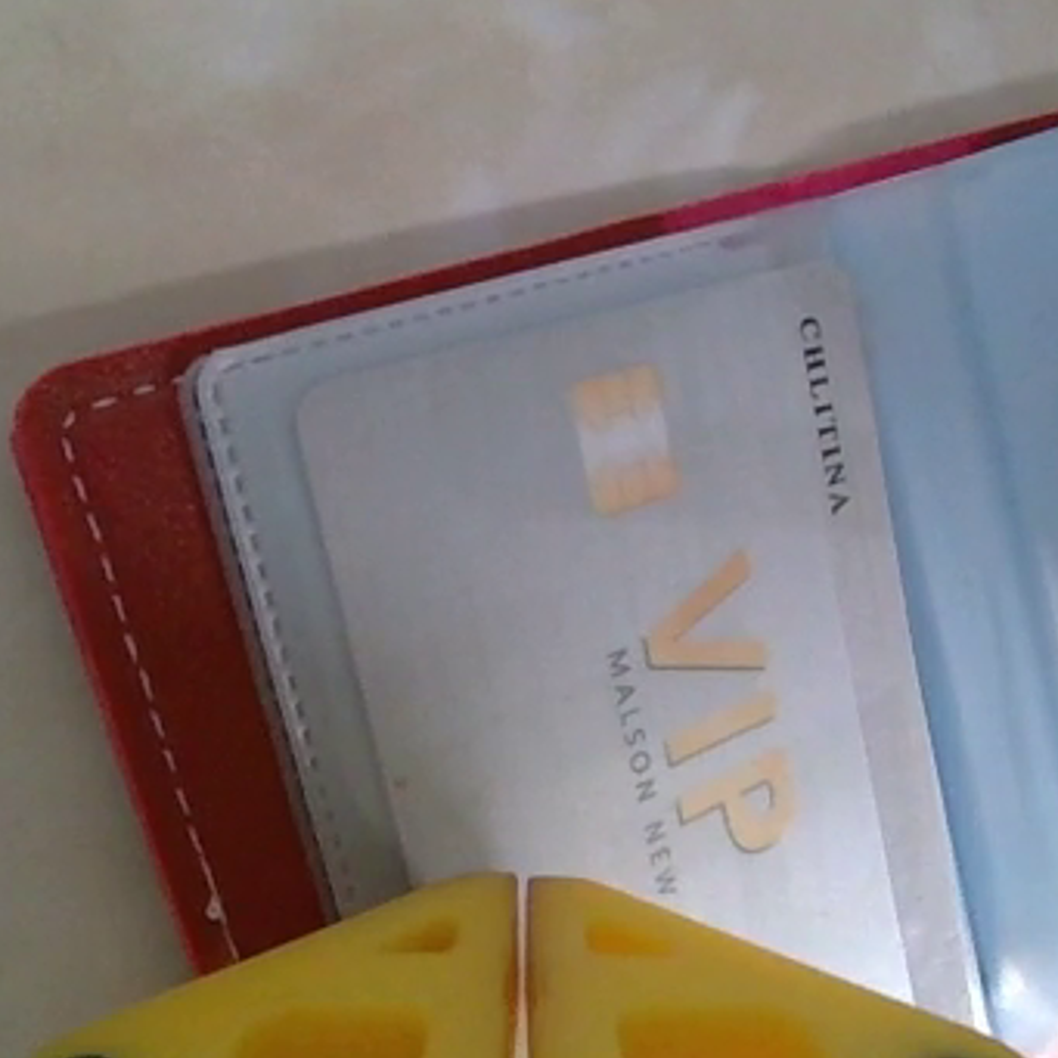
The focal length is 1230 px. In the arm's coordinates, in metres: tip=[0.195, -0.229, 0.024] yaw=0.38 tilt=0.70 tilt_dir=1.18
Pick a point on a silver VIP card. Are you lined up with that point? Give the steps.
Silver VIP card: at (597, 640)
Where the gripper would land if lowered straight down: (448, 893)
Gap right in the image ≈ 0.009 m
Gap up in the image ≈ 0.021 m
Image right, in the arm's axes = (cos(yaw), sin(yaw)) = (cos(0.38), sin(0.38)) = (0.929, 0.371)
Image up, in the arm's axes = (-sin(yaw), cos(yaw)) = (-0.371, 0.929)
Move = gap right × image right + gap up × image up = 0.009 × (0.929, 0.371) + 0.021 × (-0.371, 0.929) = (0.001, 0.023) m
Target = tip + move = (0.195, -0.229) + (0.001, 0.023) = (0.196, -0.206) m
Distance to move = √(0.001² + 0.023²) = 0.023 m
Lined up (within 0.02 m)? 0.023 ≥ 0.02, so no
